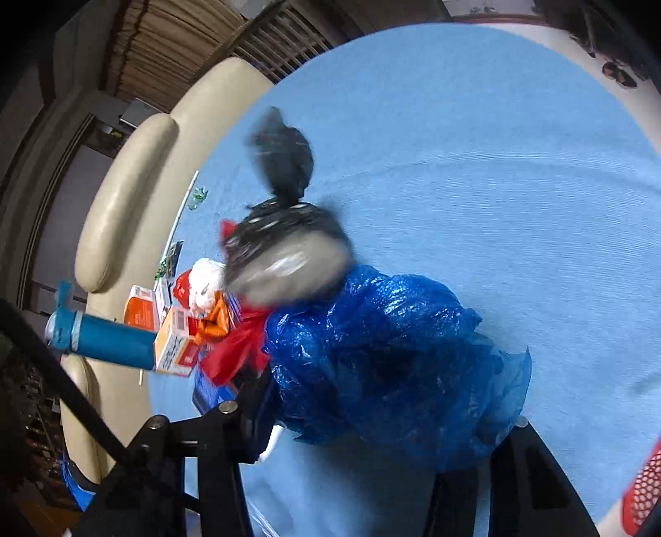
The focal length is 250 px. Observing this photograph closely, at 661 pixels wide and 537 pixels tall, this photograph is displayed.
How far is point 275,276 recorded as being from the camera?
0.080 metres

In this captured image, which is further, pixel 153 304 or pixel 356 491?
pixel 153 304

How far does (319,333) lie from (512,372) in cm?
6.4

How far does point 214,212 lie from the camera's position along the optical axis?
32.2cm

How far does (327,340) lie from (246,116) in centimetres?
56.2

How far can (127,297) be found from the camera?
50.3 centimetres

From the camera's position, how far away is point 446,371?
2.50 inches

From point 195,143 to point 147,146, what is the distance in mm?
146

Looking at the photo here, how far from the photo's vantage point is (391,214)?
0.149 meters

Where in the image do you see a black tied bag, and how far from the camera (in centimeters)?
(285, 256), 8.1 centimeters

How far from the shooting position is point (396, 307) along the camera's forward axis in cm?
6.9

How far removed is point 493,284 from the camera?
104 mm

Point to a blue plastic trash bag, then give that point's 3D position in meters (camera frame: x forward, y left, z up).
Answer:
(384, 351), at (0.070, -0.014, -0.017)

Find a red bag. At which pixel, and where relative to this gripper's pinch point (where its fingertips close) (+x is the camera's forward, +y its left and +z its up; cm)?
[240,351], offset (-0.4, 5.1, 0.5)

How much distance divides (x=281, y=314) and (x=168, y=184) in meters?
0.674

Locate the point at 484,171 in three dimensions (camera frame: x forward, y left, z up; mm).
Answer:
(118, -88, 70)

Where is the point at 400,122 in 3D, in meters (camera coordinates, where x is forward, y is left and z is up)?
(0.167, -0.053, 0.135)

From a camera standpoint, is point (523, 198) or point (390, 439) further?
point (523, 198)

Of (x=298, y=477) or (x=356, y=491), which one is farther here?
(x=298, y=477)

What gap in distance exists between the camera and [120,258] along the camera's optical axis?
46.9 centimetres
